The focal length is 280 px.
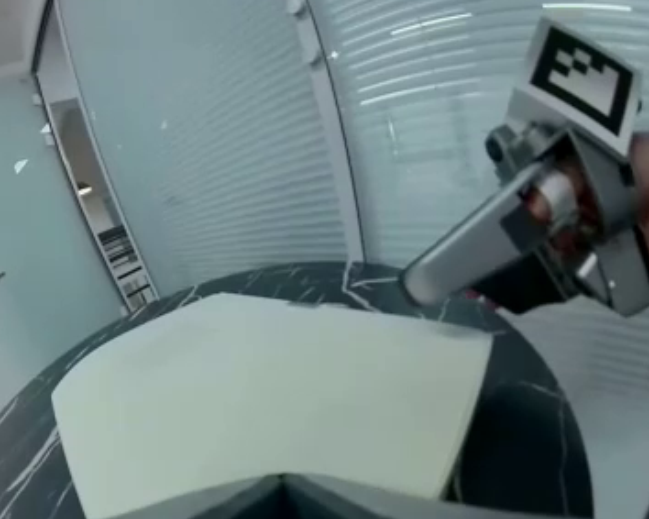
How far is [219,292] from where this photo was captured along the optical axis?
1.796 ft

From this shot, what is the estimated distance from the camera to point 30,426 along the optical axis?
205 mm

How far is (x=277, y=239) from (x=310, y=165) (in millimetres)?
200

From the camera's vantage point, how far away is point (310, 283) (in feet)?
1.63

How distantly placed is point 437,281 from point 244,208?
62.3cm

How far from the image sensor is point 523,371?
210 mm

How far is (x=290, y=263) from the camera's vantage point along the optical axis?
63.7cm

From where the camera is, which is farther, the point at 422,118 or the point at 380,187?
the point at 380,187

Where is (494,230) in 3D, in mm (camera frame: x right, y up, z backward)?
(85, 18, -137)

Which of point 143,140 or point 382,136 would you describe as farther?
point 143,140

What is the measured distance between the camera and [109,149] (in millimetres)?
939

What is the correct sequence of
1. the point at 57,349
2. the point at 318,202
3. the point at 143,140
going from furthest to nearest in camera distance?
the point at 57,349 → the point at 143,140 → the point at 318,202

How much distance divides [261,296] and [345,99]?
0.38 meters

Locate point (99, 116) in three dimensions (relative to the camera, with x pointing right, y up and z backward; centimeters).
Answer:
(-83.7, 63.5, -88.4)

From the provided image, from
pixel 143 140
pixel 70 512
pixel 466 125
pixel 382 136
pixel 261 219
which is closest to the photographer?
pixel 70 512

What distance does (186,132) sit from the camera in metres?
0.70

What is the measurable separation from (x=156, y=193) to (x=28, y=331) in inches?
56.55

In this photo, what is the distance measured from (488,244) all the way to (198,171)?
2.503ft

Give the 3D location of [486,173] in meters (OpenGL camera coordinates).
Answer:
(0.248, 0.140, -0.421)

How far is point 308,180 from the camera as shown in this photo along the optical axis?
579mm

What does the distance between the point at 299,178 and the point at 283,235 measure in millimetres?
144

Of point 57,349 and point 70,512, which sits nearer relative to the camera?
point 70,512

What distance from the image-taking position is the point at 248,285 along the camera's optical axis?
55.0 centimetres
